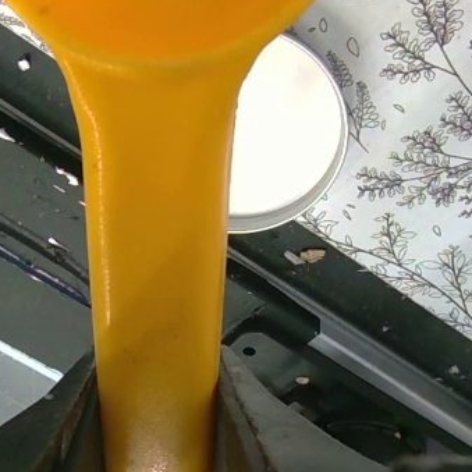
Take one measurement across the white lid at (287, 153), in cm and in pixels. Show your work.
Physical span ≈ 7.1 cm
Opposite edges: (281, 224), (299, 43)
Span in the image = √((299 - 281)² + (224 - 43)²) = 182 px
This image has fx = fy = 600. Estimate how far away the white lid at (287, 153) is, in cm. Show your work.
Distance from the camera = focal length · physical span / span in the image = 600 · 7.1 / 182 = 23.4 cm
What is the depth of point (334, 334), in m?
0.303
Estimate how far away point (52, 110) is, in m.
0.254
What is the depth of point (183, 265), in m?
0.093
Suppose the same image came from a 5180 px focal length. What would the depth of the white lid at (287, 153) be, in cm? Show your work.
Distance from the camera = focal length · physical span / span in the image = 5180 · 7.1 / 182 = 202.1 cm
